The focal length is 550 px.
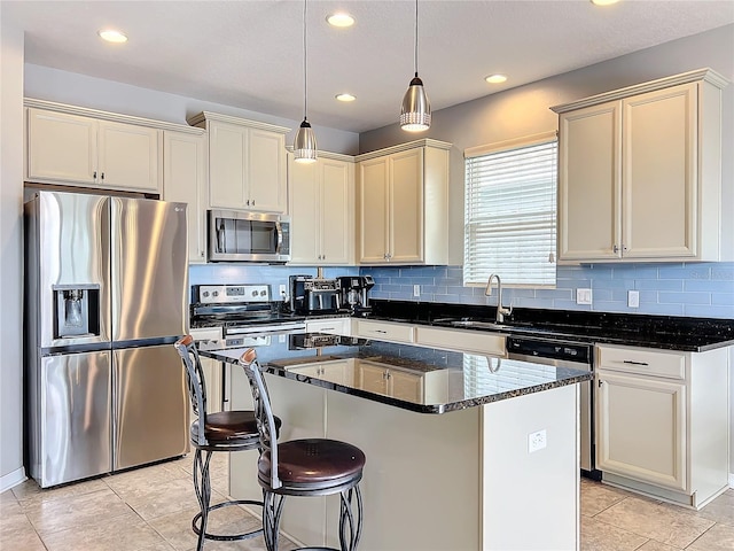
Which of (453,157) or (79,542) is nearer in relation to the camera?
(79,542)

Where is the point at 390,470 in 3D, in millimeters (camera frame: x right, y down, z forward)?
(92, 757, 2154)

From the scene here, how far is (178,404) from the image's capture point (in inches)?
148

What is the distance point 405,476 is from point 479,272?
291 centimetres

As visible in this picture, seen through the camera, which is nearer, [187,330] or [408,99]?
[408,99]

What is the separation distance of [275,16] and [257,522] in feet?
9.03

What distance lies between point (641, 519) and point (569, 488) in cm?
105

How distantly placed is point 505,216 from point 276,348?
102 inches

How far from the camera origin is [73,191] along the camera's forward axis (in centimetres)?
401

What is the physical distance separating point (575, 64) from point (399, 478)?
3.16 m

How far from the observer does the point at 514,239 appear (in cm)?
449

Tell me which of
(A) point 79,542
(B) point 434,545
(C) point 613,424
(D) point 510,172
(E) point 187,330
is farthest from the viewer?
(D) point 510,172

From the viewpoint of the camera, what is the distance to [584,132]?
3604 mm

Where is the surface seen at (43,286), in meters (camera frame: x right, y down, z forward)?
(-1.88, 0.06, 3.22)

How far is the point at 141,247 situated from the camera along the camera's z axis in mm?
3582

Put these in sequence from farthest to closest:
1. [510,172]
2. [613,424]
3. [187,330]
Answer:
[510,172]
[187,330]
[613,424]

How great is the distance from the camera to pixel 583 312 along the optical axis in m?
3.94

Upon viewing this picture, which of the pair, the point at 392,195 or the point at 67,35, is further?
the point at 392,195

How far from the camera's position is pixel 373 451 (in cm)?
224

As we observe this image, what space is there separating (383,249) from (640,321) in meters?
2.35

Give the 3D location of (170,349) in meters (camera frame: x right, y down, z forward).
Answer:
(-1.32, 0.50, 3.73)

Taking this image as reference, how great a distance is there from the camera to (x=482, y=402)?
5.47 ft

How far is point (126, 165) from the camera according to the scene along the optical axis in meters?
4.07
